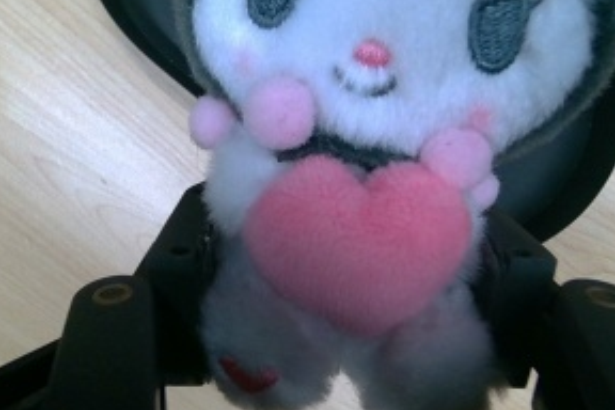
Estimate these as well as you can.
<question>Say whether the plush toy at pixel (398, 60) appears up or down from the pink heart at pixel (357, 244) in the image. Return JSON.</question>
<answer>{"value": "up"}</answer>
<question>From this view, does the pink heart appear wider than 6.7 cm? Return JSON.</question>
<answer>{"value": false}</answer>
